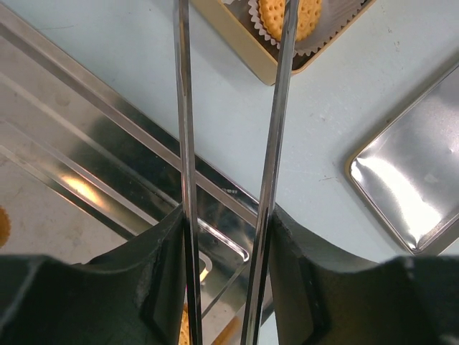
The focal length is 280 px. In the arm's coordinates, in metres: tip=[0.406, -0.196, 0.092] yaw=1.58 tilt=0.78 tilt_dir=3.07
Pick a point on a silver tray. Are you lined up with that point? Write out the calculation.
Silver tray: pixel (405, 172)
Spot straight below the gripper: (222, 187)
Gap right in the image ≈ 0.159 m
Gap up in the image ≈ 0.008 m
Image right, in the arm's axes = (cos(yaw), sin(yaw)) = (cos(1.58), sin(1.58)) = (-0.009, 1.000)
Image up, in the arm's axes = (-sin(yaw), cos(yaw)) = (-1.000, -0.009)
Move = gap right × image right + gap up × image up = 0.159 × (-0.009, 1.000) + 0.008 × (-1.000, -0.009) = (-0.009, 0.159) m
Goal = tip + move = (0.406, -0.196) + (-0.009, 0.159) = (0.397, -0.037) m
Distance to move = √((-0.009)² + 0.159²) = 0.159 m
Lined up (within 0.02 m)? 0.159 ≥ 0.02, so no
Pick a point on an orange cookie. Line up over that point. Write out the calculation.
Orange cookie: pixel (275, 18)
Spot straight below the gripper: (222, 187)
Gap right in the image ≈ 0.037 m
Gap up in the image ≈ 0.120 m
Image right, in the arm's axes = (cos(yaw), sin(yaw)) = (cos(1.58), sin(1.58)) = (-0.009, 1.000)
Image up, in the arm's axes = (-sin(yaw), cos(yaw)) = (-1.000, -0.009)
Move = gap right × image right + gap up × image up = 0.037 × (-0.009, 1.000) + 0.120 × (-1.000, -0.009) = (-0.120, 0.036) m
Goal = tip + move = (0.406, -0.196) + (-0.120, 0.036) = (0.286, -0.160) m
Distance to move = √((-0.120)² + 0.036²) = 0.125 m
Lined up already (within 0.02 m)? 0.125 ≥ 0.02, so no
